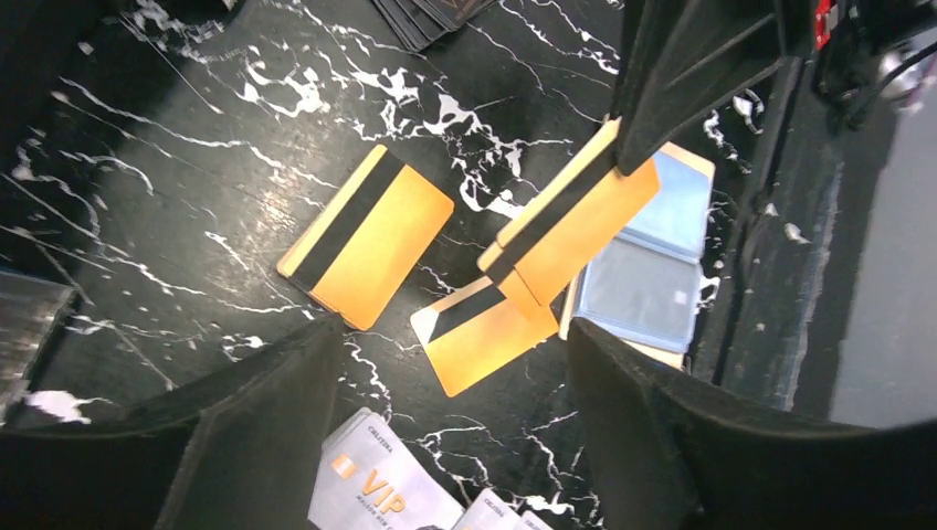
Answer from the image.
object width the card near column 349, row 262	5.4 cm.
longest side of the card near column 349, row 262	8.7 cm.
